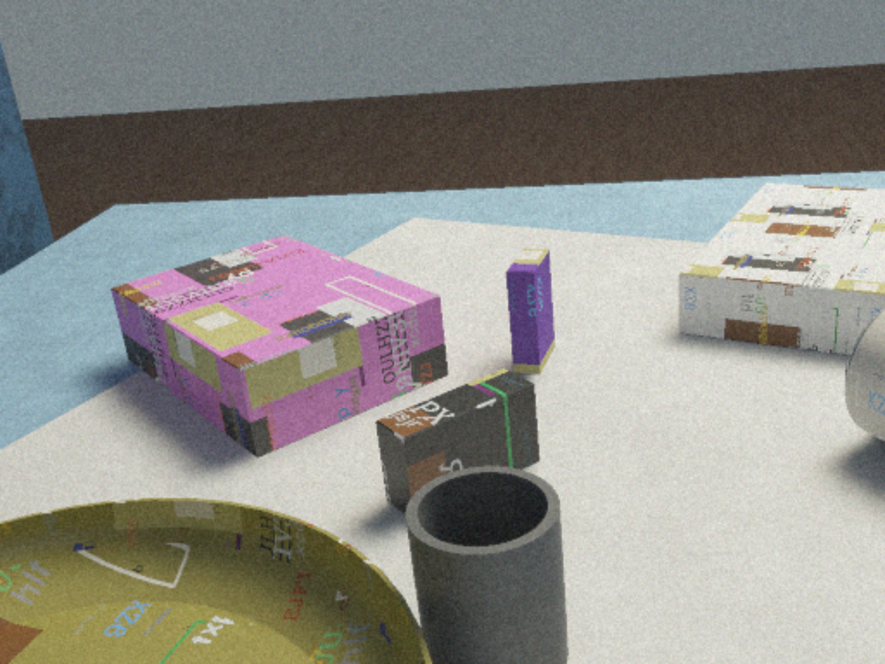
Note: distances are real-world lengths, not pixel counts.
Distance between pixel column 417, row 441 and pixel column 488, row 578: 4.5 in
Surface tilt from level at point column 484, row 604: 90 deg
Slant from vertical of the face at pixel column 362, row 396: 0 deg
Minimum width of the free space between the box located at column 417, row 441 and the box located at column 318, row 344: 3.0 in
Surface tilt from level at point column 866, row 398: 87 deg
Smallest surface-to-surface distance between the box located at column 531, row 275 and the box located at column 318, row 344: 1.4 in
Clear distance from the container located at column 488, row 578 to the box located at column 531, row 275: 7.4 in
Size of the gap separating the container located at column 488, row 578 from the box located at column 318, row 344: 6.2 in
